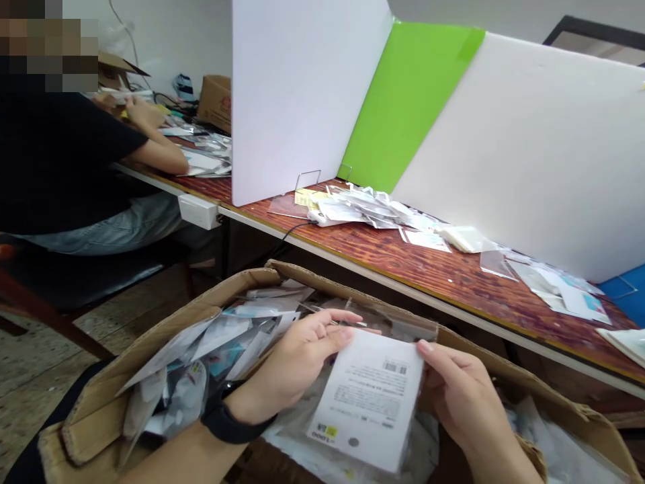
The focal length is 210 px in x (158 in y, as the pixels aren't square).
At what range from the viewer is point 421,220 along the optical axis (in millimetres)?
698

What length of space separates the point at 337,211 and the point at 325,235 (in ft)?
0.34

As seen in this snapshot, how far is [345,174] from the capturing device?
0.93 metres

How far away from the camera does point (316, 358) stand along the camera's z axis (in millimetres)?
188

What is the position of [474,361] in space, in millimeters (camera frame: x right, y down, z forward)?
(151, 158, 197)

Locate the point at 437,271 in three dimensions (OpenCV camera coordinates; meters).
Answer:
(0.280, 0.097, 0.491)

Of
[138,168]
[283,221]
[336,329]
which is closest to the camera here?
[336,329]

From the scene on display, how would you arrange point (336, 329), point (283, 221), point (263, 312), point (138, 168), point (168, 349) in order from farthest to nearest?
point (138, 168) > point (283, 221) > point (263, 312) > point (168, 349) > point (336, 329)

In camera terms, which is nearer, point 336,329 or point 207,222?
point 336,329

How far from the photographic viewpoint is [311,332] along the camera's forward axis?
0.22 m

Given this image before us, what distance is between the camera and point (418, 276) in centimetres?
45.4

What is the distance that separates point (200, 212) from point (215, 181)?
16.4 cm

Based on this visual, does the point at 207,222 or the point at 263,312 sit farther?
the point at 207,222

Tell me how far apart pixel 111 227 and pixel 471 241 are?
1.02 m

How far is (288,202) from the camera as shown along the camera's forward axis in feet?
2.04

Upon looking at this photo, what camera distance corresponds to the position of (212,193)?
54.7 centimetres

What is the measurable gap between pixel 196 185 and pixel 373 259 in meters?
0.50

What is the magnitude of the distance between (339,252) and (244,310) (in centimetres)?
23.7

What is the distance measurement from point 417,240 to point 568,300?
0.43 meters

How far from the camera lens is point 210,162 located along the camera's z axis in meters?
0.64

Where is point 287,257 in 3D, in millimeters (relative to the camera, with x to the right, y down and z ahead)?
(-194, 117, 1212)

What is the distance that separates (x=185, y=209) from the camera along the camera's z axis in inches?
21.08

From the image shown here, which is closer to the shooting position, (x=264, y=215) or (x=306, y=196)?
(x=264, y=215)
